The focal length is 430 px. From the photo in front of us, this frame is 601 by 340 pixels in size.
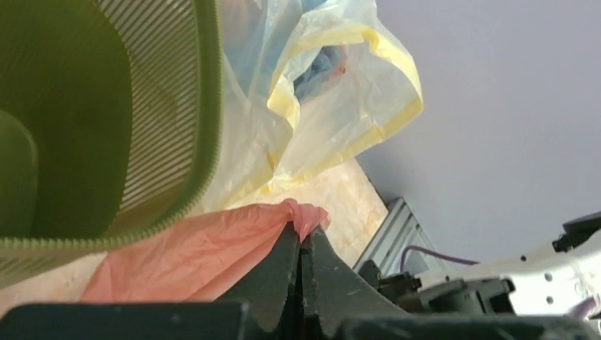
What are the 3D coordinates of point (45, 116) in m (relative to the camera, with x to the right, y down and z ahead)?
(-0.260, -0.054, 0.441)

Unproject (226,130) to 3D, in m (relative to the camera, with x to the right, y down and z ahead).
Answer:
(-0.089, -0.047, 0.519)

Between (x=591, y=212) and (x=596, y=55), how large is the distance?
28.7cm

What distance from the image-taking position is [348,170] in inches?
33.90

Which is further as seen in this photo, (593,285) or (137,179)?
(593,285)

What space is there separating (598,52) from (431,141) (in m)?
0.312

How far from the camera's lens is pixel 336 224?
77.4 cm

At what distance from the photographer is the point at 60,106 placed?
41.8 cm

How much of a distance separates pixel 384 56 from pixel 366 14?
100 mm

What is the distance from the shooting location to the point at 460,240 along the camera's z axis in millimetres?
940

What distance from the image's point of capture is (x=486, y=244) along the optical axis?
3.000ft

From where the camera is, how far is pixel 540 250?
491 mm

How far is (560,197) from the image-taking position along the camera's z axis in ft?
2.610

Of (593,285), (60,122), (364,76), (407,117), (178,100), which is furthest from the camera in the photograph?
(364,76)

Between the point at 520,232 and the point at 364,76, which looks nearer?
the point at 364,76

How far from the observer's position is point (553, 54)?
0.701 metres

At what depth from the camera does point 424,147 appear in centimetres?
88.3

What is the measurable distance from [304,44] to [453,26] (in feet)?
1.365

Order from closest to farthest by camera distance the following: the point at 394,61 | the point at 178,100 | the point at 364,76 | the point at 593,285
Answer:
the point at 178,100 → the point at 593,285 → the point at 394,61 → the point at 364,76

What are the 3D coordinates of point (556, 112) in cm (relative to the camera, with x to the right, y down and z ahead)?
(43.9, -9.8, 73.7)

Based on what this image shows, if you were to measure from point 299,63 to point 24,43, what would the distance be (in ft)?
0.880

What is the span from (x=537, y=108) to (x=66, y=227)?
0.736m

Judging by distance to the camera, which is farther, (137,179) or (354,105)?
(354,105)
